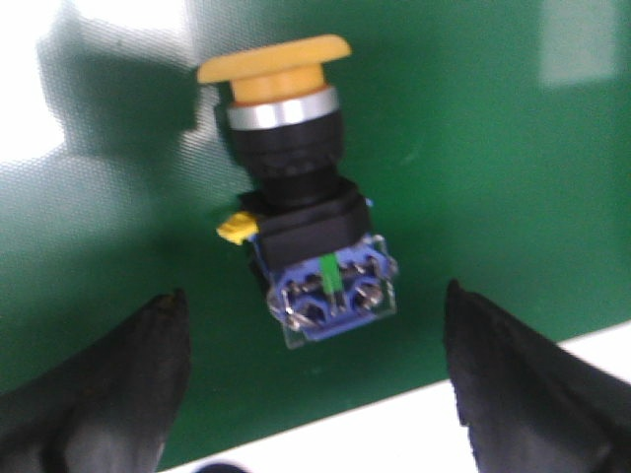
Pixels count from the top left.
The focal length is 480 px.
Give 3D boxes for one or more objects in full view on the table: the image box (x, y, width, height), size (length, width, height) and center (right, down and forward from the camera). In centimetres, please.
- yellow push button switch: [197, 34, 154, 71], [3.7, 1.3, 3.0], [-1.2, -4.3, 12.8] cm

